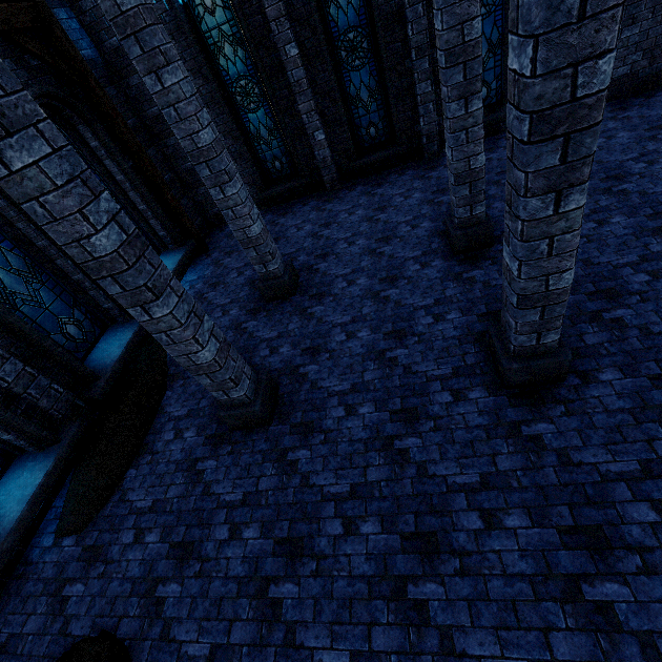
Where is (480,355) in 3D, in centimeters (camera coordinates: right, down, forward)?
(214, 35, 479)

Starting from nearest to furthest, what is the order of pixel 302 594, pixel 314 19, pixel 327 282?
pixel 302 594
pixel 327 282
pixel 314 19

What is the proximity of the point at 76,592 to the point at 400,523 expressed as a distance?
4310 mm

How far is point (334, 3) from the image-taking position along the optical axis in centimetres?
785

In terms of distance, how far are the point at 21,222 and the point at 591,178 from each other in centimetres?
1069

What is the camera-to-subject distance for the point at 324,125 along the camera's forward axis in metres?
9.45

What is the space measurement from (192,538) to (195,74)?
10469 mm

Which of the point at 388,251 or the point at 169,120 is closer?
the point at 169,120

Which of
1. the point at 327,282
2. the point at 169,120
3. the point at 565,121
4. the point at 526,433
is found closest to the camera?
the point at 565,121

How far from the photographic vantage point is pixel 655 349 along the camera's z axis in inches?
160

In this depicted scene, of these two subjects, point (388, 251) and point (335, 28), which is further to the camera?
point (335, 28)

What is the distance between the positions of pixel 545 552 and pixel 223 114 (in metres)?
11.4

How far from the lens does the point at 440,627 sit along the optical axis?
3020mm

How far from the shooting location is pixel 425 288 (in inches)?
241

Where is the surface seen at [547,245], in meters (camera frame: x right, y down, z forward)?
(1.88, -0.74, 2.91)

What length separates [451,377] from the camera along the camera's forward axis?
4.70 meters

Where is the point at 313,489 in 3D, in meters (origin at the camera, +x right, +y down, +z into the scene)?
(-0.22, 2.00, 4.26)

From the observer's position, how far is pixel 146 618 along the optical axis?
153 inches

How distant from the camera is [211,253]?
10239 millimetres

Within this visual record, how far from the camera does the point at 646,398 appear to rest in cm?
373

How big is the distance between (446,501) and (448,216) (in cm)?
507

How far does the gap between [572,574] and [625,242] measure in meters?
4.97

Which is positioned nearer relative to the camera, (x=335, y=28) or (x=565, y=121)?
(x=565, y=121)
